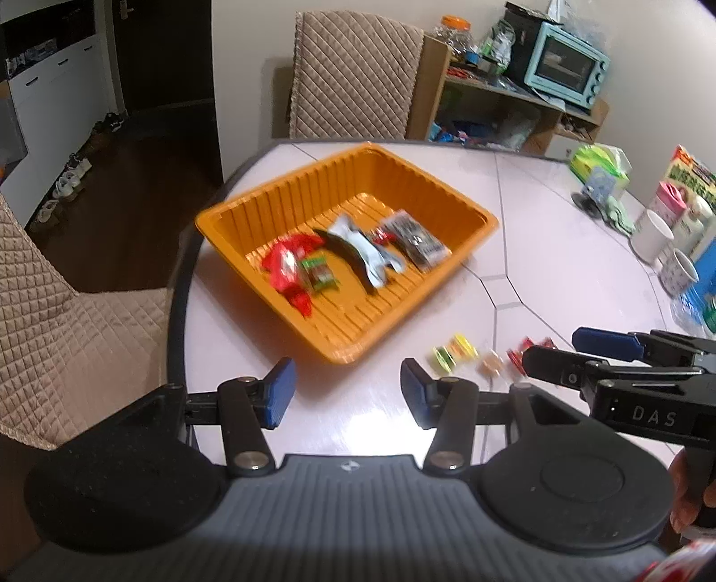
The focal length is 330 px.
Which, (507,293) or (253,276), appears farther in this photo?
(507,293)

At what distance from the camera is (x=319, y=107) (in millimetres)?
1046

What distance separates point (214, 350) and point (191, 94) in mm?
2841

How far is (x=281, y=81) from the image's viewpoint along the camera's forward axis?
1.165m

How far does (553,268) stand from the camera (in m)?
0.432

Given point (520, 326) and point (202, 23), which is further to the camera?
point (202, 23)

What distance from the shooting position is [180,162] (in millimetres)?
1761

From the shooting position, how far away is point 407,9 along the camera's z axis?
0.963m

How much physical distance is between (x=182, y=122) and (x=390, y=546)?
2751 millimetres

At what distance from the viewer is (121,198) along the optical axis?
1.523 meters

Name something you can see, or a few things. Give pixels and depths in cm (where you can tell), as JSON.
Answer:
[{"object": "yellow-green packet", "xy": [450, 352], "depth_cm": 30.9}, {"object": "red packet", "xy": [516, 361]}, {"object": "small tan candy", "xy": [490, 365], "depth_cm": 30.4}, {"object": "tissue pack", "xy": [600, 164]}, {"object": "orange tray", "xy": [457, 204], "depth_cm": 39.1}, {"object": "blue toaster oven", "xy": [566, 67], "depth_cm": 97.0}]

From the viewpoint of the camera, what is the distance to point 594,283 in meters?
0.427

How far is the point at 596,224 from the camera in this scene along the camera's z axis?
545 mm

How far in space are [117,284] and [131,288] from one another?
84 millimetres

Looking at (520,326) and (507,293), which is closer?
(520,326)

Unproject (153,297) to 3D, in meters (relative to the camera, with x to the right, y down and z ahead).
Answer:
(-0.461, 0.033, 0.688)

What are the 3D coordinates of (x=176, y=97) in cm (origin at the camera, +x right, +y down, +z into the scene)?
(-148.2, -159.3, 226.0)

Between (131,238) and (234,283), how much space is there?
1367mm
